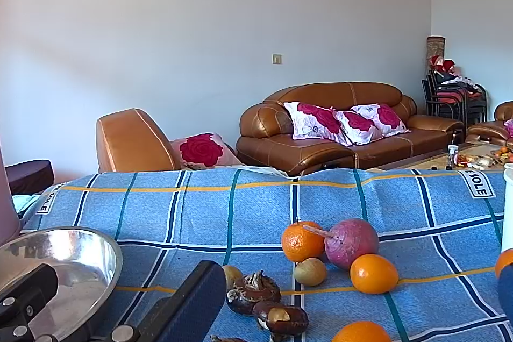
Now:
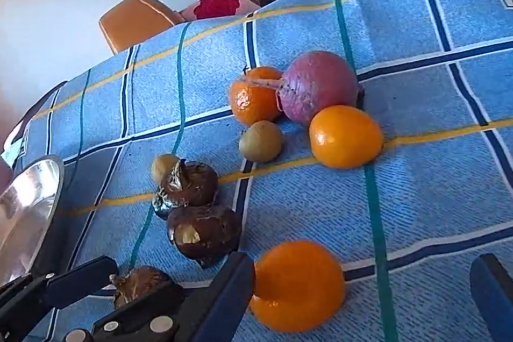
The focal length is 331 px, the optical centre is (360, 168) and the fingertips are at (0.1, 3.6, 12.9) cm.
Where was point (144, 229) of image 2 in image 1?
[217, 313]
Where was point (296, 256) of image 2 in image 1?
[367, 327]
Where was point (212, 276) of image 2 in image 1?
out of view
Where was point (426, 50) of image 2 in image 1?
[418, 226]
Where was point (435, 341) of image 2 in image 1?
out of view
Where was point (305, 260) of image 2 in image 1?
[373, 329]
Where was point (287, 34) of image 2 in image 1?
[323, 201]
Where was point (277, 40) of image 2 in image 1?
[315, 204]
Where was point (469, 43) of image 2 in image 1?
[447, 222]
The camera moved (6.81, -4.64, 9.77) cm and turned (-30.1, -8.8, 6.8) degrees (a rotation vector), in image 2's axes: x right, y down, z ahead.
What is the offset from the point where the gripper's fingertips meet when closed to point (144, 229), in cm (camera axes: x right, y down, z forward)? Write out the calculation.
In image 1: (217, 313)
Lens distortion: too large to triangulate
Depth ≈ 18.8 cm
Right of the camera ≈ -14.7 cm
Down from the camera ≈ 4.1 cm
From the fingertips = (right, down, depth) - fingertips = (-14.7, 4.1, 18.8) - (0.1, 3.6, 12.9) = (-14.8, 0.5, 5.9) cm
Would the fingertips close on that exact spot? no
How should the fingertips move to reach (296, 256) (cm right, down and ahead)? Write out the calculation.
In image 1: (367, 327)
Lens distortion: noticeable, but triangulation still works here
With the camera's turn undone = (367, 327) rotated by (30.1, 8.8, -6.8) degrees = (424, 139)
Parallax in x = 424 - 296 = 128 px
Pixels from centre = 424 - 360 = 64 px
Depth = (focal length · move right - pixels from centre · move ahead) / parallax = (331 · 6.81 - 64 · 9.77) / 128 = (2254.11 - 625.28) / 128 = 1628.83 / 128 = 12.7 cm
Right of the camera ≈ -2.6 cm
Down from the camera ≈ 3.5 cm
From the fingertips = (right, down, depth) - fingertips = (-2.6, 3.5, 12.7) - (0.1, 3.6, 12.9) = (-2.7, -0.1, -0.2) cm
Would the fingertips close on that exact spot? maybe
